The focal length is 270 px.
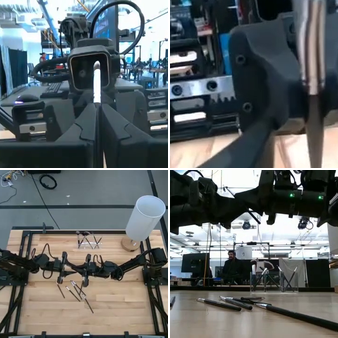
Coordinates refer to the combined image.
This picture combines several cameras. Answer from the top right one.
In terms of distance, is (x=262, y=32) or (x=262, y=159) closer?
(x=262, y=159)

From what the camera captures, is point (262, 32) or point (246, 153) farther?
point (262, 32)

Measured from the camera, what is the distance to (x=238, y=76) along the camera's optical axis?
13.4 centimetres

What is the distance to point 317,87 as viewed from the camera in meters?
0.093

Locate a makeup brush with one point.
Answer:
(310, 55)

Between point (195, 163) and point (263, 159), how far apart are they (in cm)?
47.1

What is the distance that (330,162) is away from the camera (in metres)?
0.447

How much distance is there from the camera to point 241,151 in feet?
0.249

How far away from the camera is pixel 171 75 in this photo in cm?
16.9

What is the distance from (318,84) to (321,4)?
2.9 centimetres

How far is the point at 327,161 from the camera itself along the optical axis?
1.481 feet

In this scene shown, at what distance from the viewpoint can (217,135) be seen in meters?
0.617

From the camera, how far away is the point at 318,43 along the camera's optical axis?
0.084 meters

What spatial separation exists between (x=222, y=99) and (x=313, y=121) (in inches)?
2.74

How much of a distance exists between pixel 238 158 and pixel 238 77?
6.6 centimetres

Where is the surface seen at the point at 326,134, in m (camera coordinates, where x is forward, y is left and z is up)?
(0.540, -0.149, -0.104)

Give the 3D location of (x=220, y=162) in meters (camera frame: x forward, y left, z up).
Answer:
(0.070, 0.008, -0.020)
